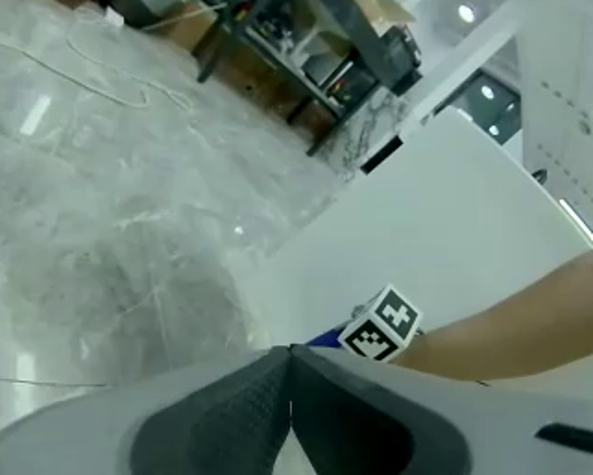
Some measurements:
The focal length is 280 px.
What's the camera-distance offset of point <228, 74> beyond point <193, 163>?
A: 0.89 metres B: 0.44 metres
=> A
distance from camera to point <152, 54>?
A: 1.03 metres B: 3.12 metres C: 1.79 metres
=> A
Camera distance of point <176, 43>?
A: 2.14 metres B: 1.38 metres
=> B
